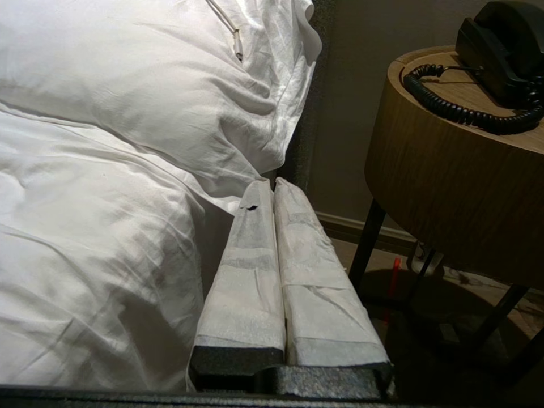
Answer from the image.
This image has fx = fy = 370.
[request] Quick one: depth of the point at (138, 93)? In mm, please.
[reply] 370 millimetres
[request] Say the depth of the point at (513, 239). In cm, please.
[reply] 42.9 centimetres
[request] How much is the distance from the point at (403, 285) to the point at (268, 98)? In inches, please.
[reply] 27.0 inches
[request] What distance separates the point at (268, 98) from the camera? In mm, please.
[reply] 508 millimetres
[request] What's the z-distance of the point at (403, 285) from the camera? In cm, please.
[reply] 98.1 centimetres
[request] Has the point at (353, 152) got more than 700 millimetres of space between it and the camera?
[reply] Yes
